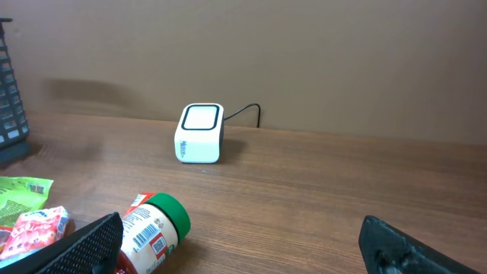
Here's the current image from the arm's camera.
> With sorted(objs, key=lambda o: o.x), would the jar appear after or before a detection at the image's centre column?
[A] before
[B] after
A
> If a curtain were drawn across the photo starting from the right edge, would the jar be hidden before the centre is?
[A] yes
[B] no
B
